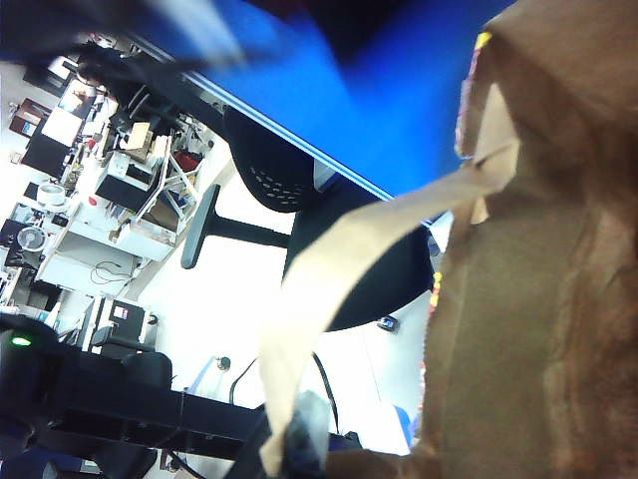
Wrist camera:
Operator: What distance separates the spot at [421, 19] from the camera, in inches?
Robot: 15.7
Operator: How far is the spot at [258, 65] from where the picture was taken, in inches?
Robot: 15.8
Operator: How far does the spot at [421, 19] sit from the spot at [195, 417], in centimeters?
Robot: 40.1
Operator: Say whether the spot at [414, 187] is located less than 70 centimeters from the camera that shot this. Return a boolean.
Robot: true
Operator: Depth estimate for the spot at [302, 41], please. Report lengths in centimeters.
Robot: 39.2
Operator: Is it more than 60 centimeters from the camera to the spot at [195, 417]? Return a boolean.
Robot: false
